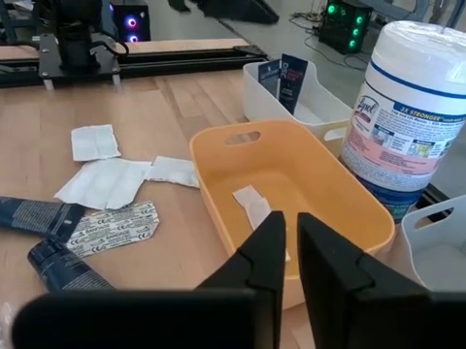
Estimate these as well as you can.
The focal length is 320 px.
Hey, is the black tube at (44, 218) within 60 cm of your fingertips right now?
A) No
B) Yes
B
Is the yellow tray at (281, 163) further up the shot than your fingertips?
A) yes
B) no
A
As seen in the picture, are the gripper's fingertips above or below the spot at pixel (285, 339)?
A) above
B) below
A
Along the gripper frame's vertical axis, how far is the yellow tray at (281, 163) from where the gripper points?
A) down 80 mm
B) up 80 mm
A
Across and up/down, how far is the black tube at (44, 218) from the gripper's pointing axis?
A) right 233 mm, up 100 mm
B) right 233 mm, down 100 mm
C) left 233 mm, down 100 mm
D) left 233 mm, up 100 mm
C
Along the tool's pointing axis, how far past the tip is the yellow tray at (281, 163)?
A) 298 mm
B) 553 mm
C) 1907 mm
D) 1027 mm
A
